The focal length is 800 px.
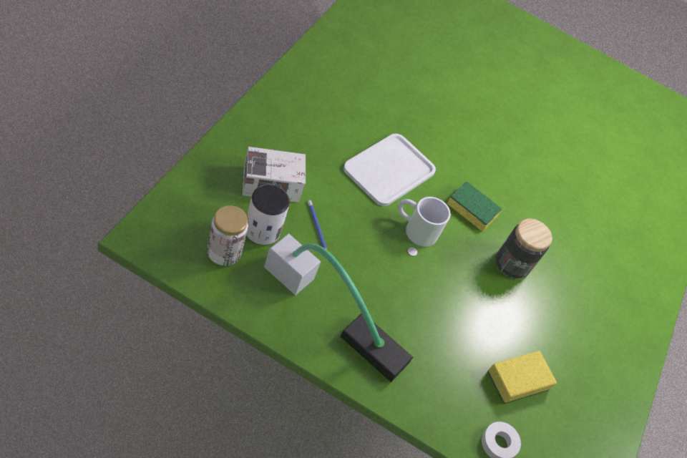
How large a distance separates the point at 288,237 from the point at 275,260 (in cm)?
5.3

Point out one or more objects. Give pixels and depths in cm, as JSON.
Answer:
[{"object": "tray", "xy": [389, 169], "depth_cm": 180.2}, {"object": "box", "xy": [274, 171], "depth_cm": 163.7}]

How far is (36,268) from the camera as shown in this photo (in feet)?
7.261

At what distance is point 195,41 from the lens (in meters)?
2.877

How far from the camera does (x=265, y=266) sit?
1.568 meters

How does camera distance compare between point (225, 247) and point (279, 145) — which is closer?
point (225, 247)

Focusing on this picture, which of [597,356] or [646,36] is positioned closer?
[597,356]

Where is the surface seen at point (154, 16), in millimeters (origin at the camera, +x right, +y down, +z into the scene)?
(-685, -768, 2899)

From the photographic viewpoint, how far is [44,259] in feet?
7.327

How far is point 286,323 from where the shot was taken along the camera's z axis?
1.515m

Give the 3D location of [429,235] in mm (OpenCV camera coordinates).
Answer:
(178, 13, 1667)

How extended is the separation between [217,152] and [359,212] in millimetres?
332

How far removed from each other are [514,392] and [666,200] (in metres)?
0.757

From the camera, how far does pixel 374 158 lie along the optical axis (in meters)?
1.810

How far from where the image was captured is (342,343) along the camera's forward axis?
59.79 inches

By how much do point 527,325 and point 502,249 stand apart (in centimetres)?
16.6

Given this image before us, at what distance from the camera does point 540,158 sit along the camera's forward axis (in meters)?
1.944
